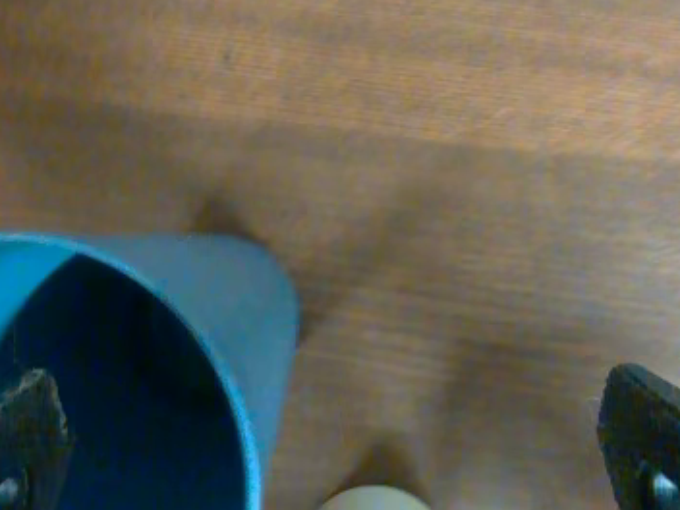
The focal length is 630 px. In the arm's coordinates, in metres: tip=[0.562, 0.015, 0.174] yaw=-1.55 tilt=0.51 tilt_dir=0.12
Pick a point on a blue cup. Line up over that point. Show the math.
Blue cup: pixel (176, 425)
Spot straight below the gripper: (361, 279)
Offset right in the image ≈ -0.072 m
Offset up in the image ≈ -0.056 m
Image right, in the arm's axes = (cos(yaw), sin(yaw)) = (cos(-1.55), sin(-1.55)) = (0.021, -1.000)
Image up, in the arm's axes = (-sin(yaw), cos(yaw)) = (1.000, 0.021)
Move = offset right × image right + offset up × image up = -0.072 × (0.021, -1.000) + (-0.056) × (1.000, 0.021) = (-0.058, 0.071) m
New position = tip + move = (0.562, 0.015) + (-0.058, 0.071) = (0.504, 0.086) m
Length of the move = √((-0.058)² + 0.071²) = 0.092 m
Lined up already (within 0.02 m)? 0.092 ≥ 0.02, so no
